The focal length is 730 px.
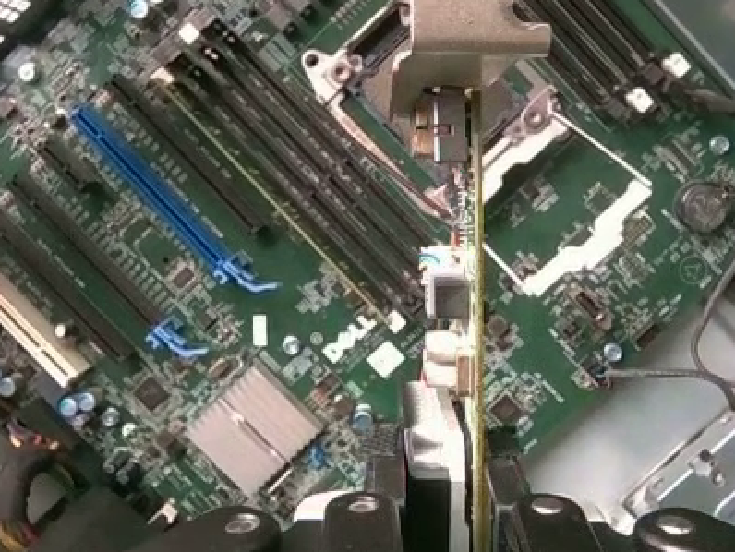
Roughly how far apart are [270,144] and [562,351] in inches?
6.11

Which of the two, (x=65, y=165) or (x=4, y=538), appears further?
(x=65, y=165)

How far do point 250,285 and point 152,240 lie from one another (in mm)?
51

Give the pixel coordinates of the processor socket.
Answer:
(379, 100)

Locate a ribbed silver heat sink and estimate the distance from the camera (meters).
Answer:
[253, 429], 0.321 meters

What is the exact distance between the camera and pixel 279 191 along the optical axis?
0.314 metres

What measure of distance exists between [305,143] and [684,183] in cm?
16.4

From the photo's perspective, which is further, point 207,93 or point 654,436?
point 654,436

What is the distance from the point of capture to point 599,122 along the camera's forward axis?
304mm

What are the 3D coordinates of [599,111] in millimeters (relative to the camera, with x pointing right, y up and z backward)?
(98, 70, -301)

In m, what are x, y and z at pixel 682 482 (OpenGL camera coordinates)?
(0.106, -0.069, -0.243)

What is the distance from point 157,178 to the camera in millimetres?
318

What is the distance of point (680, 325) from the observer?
1.046 feet

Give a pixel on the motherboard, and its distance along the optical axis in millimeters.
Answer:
(307,113), 308 millimeters

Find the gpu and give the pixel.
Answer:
(444, 420)

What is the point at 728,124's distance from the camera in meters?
0.303

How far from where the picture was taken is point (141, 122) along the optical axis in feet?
1.014

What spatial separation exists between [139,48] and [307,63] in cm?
7.3

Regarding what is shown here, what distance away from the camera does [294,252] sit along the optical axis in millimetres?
320

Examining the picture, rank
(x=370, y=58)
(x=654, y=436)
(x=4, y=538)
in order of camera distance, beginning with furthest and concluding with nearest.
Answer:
1. (x=654, y=436)
2. (x=370, y=58)
3. (x=4, y=538)

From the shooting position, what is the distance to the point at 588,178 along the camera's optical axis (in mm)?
309
